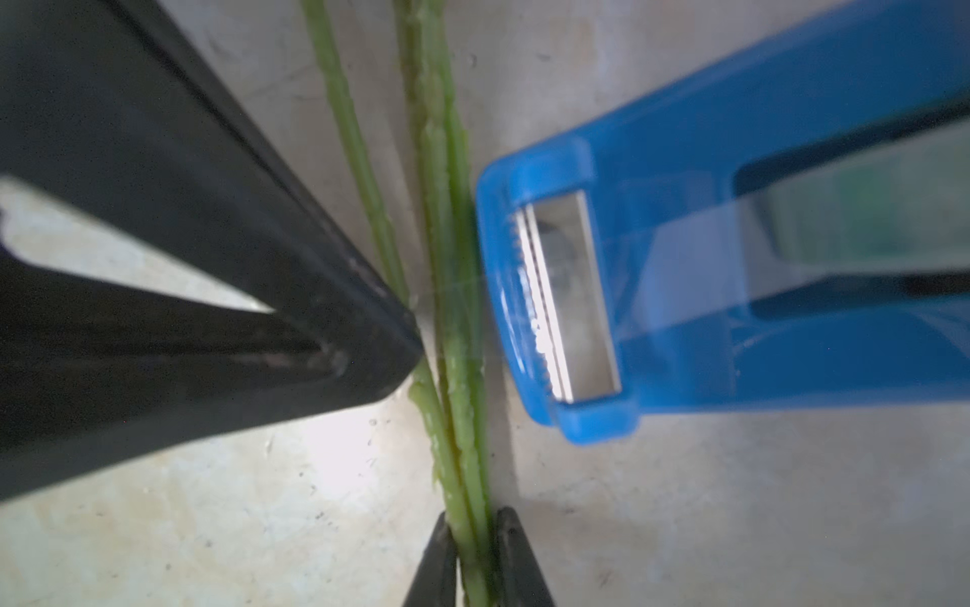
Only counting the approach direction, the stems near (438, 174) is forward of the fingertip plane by 0.8 in.
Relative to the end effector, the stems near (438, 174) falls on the left.
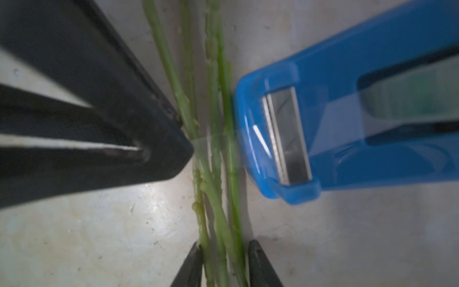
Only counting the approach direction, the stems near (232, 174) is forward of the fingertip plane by 0.3 in.
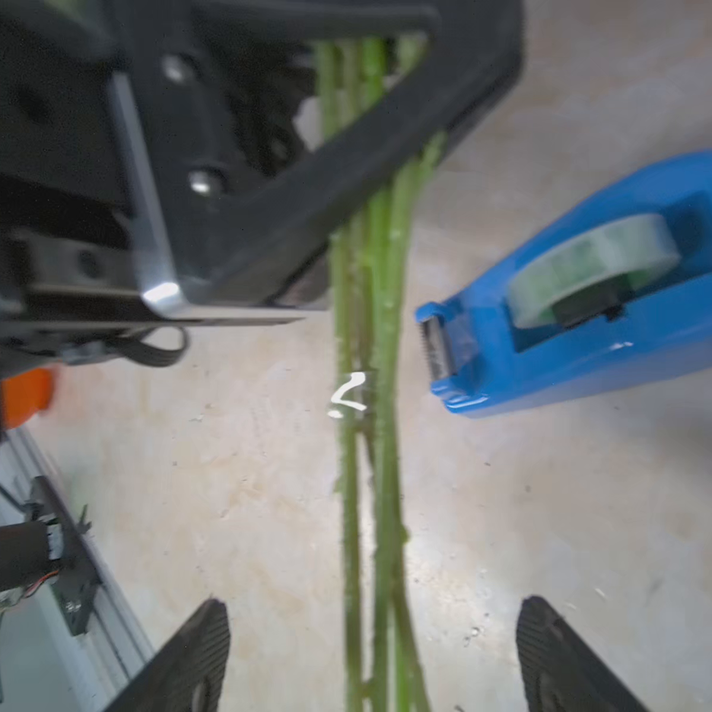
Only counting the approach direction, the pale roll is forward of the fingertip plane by 2.1 in.
